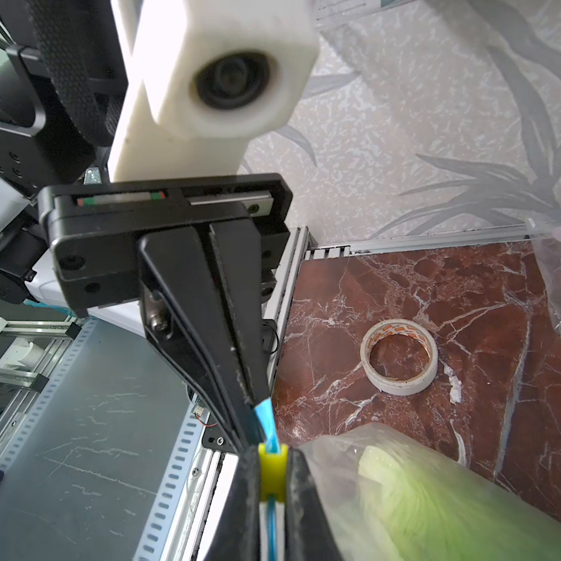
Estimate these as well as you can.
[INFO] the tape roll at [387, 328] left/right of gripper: right
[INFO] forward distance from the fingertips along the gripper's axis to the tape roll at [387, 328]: 31 cm
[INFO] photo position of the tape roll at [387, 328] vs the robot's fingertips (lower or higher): higher
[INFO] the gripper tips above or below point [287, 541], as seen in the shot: above
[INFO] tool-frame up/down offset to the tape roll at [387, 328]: down: 16 cm
